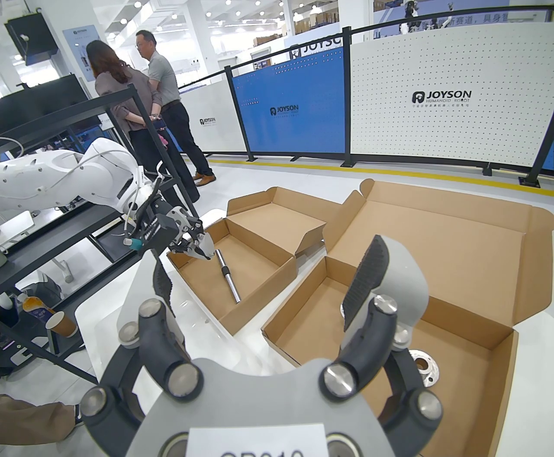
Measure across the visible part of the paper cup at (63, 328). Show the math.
Actual span ≈ 9.4 cm
Edges: (51, 316), (71, 336)
Apparent span = √((71 - 51)² + (336 - 316)²) = 28 px
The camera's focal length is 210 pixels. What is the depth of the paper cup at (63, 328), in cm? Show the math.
Distance = focal length · actual span / apparent span = 210 · 9.4 / 28 = 70.5 cm
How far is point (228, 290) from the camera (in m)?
0.512
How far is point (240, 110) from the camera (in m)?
2.552
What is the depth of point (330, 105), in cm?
191.4
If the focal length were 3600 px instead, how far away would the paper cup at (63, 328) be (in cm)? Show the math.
Distance = focal length · actual span / apparent span = 3600 · 9.4 / 28 = 1208.6 cm
